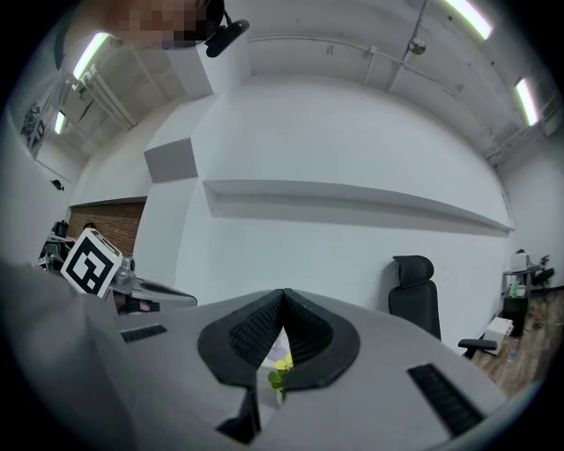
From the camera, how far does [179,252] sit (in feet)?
1.654

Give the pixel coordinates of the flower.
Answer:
(280, 364)

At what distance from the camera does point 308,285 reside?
0.622 metres

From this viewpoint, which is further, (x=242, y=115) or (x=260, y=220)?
(x=242, y=115)

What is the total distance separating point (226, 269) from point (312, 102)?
1.312 m

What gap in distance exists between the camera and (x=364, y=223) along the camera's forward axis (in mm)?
697

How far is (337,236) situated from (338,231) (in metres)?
0.030

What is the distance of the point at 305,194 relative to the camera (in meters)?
0.716

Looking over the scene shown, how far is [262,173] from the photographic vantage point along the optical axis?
0.617 metres

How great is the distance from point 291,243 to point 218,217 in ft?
1.474

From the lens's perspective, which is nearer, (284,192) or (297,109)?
(284,192)

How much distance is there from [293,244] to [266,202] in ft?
0.920

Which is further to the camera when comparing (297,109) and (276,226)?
(297,109)

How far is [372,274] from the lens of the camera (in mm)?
620

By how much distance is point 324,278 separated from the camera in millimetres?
628

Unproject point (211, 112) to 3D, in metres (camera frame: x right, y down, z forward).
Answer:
(-0.429, -0.667, 0.590)

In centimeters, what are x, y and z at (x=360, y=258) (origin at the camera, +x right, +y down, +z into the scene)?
(41.5, 18.2, 64.6)

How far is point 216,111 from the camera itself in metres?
0.634
